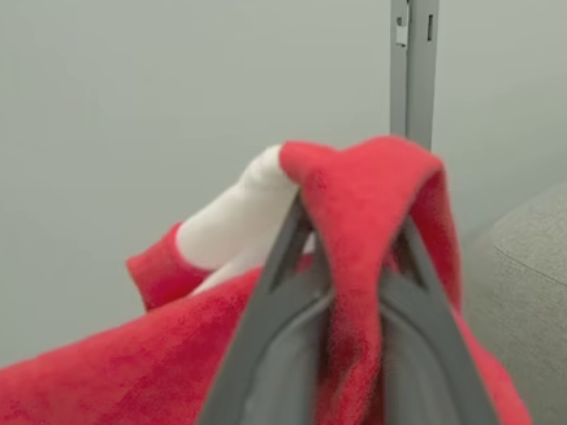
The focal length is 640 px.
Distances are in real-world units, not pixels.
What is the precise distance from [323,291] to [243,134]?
2.066 ft

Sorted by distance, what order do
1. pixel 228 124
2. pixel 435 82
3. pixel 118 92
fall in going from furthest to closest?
1. pixel 435 82
2. pixel 228 124
3. pixel 118 92

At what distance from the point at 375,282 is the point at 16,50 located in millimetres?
544

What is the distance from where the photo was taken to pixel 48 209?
616mm

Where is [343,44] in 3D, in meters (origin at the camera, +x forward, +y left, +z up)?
(0.731, -0.073, 0.199)

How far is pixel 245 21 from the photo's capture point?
651mm

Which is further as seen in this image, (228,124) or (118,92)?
(228,124)

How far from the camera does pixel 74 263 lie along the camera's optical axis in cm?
65.2

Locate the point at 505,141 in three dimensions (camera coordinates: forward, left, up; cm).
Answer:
(95.2, -34.5, 11.1)

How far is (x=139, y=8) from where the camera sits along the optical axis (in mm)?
588

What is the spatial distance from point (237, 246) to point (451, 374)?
0.062 m

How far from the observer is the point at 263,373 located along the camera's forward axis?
2.81 inches

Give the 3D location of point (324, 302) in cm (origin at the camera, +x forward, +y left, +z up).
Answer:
(8.0, -0.5, -1.1)

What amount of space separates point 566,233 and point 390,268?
53.6 cm

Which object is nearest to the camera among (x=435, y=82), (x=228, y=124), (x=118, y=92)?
(x=118, y=92)

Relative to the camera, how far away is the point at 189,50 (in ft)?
2.071

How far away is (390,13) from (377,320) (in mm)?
731

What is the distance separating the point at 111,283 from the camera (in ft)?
2.233

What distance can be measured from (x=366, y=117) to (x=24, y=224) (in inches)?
16.21

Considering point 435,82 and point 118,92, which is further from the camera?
point 435,82

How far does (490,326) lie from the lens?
569 millimetres

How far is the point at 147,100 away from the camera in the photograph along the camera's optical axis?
0.628 metres
